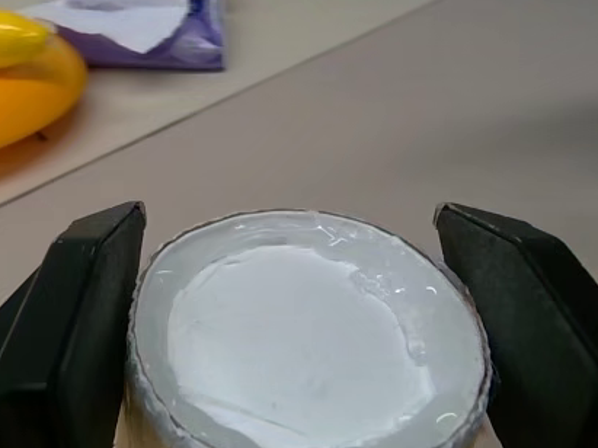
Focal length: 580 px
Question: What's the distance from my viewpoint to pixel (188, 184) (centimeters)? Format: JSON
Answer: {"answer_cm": 28.6}

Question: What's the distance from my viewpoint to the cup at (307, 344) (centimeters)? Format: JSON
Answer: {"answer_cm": 8.1}

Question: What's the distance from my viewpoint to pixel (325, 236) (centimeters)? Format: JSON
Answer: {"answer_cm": 9.6}

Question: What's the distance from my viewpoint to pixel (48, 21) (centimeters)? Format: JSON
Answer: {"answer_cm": 34.9}

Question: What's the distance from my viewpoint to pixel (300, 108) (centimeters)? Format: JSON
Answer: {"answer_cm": 35.8}

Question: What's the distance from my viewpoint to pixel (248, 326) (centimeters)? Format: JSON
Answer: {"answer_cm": 8.2}

